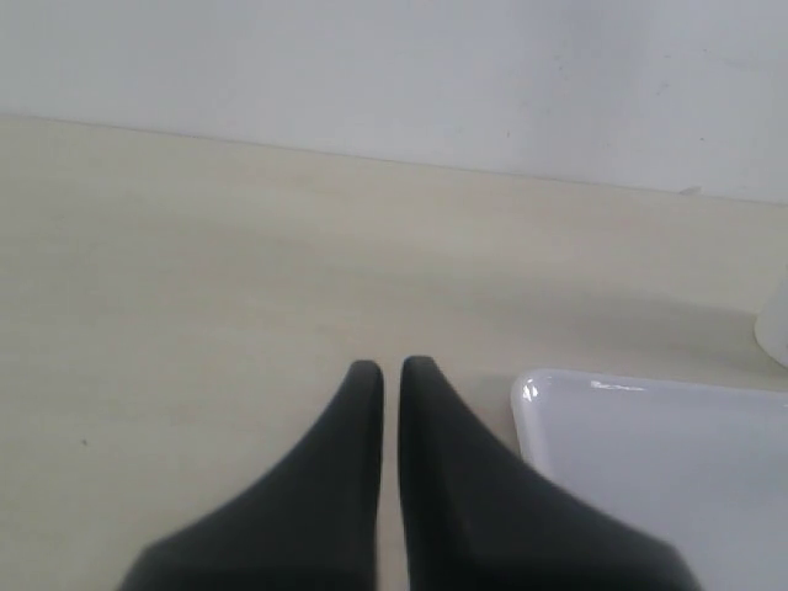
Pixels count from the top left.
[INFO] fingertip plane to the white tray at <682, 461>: 0.19 metres
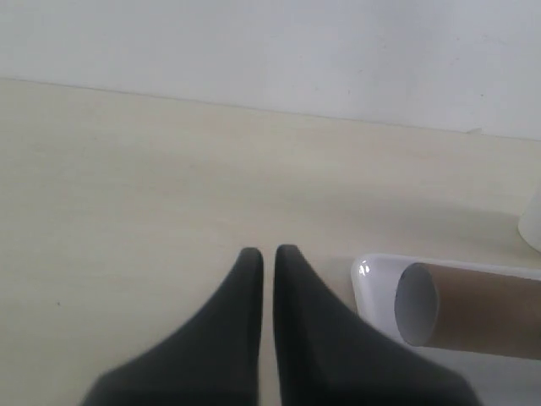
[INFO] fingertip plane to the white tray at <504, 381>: 0.14 metres
